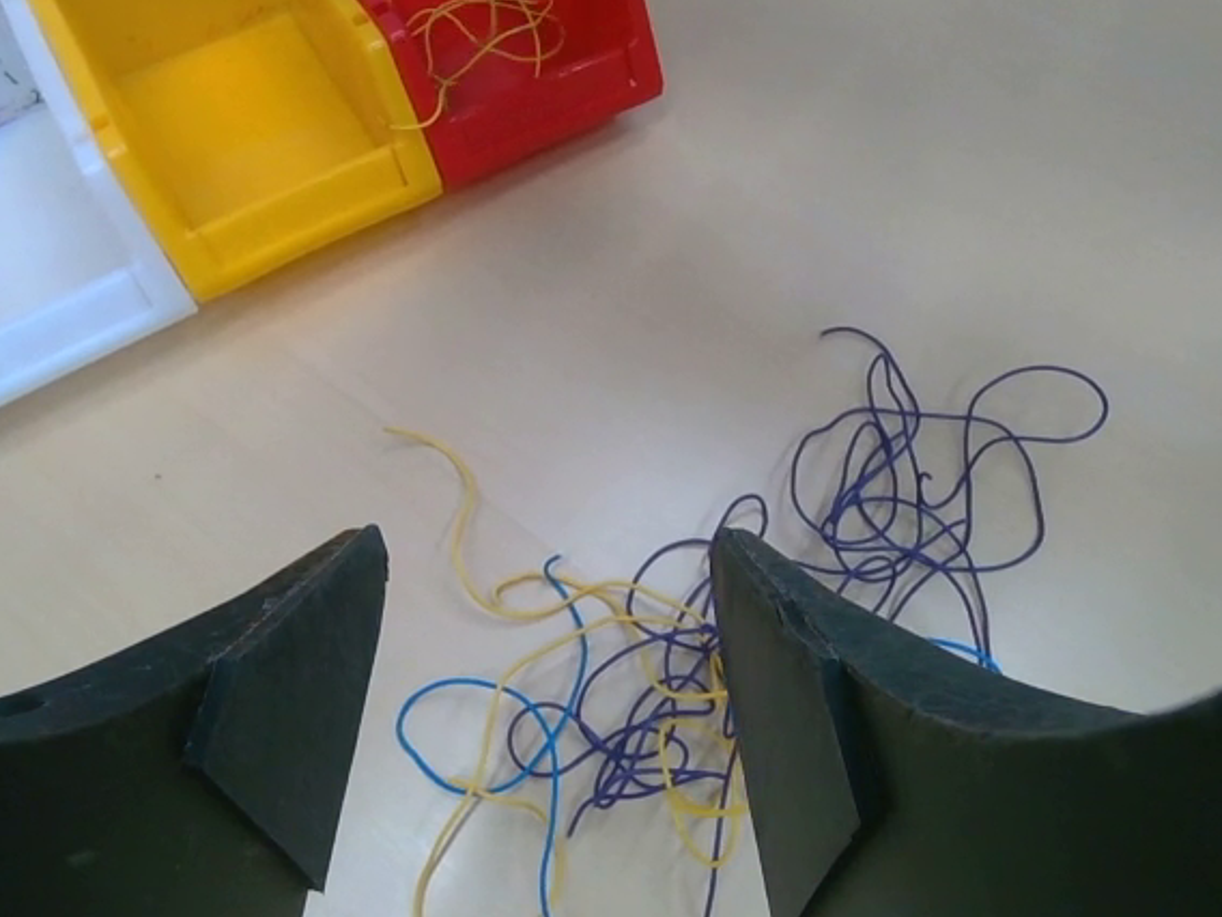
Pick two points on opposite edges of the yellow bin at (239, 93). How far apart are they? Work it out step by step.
Physical size ≈ 12.0 cm
Edges: (92, 128), (359, 2)
Apparent size = sqrt((359 - 92)^2 + (128 - 2)^2) = 295 px
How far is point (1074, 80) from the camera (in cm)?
45.1
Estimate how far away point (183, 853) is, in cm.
7.6
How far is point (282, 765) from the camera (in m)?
0.101
